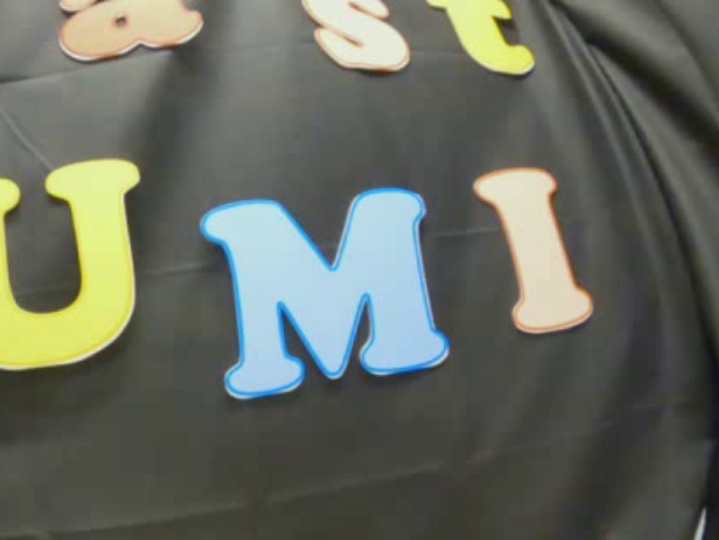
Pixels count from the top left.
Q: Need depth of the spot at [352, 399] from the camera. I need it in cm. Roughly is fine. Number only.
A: 82
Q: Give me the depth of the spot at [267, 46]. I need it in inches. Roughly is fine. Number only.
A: 36
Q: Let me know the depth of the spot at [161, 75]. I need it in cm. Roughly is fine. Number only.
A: 83
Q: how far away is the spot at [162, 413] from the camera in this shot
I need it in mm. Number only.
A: 723
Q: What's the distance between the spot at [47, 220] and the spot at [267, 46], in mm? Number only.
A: 516
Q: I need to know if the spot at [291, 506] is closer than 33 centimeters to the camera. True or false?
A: False
